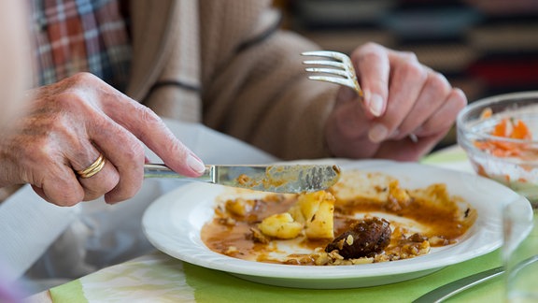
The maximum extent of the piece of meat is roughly 44 millimeters.
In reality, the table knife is 17 millimeters wide.
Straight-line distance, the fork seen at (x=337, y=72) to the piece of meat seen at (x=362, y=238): 201 millimeters.
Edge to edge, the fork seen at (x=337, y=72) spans 25 millimeters.
